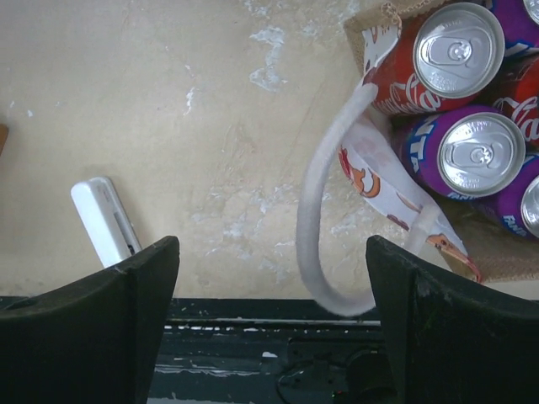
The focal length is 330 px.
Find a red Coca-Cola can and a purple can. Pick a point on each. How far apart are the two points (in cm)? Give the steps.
Red Coca-Cola can: pixel (446, 56), depth ≈ 19.6 cm
Purple can: pixel (465, 151), depth ≈ 21.2 cm
Offset across the image ≈ 5.8 cm
Depth offset = 21.2 - 19.6 = 1.6 cm
Distance = sqrt(offset across the image^2 + depth offset^2) = sqrt(5.8^2 + 1.6^2) = 6.0 cm
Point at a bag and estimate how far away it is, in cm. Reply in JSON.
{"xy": [446, 223], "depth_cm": 22.5}
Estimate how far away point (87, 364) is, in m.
0.076
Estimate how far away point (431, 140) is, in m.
0.220
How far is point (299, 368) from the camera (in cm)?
40.6
